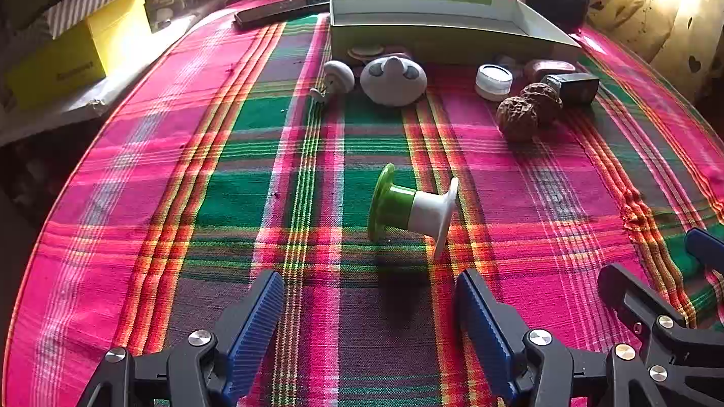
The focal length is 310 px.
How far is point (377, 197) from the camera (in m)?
0.12
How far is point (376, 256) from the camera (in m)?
0.13
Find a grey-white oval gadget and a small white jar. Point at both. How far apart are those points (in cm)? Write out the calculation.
Grey-white oval gadget: at (393, 81), depth ~ 19.6 cm
Small white jar: at (493, 82), depth ~ 20.1 cm
Gap across the image ~ 7.3 cm
Depth gap = 20.1 - 19.6 = 0.5 cm
Distance = sqrt(gap across the image**2 + depth gap**2) = sqrt(7.3**2 + 0.5**2) = 7.3 cm
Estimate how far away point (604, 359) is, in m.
0.06
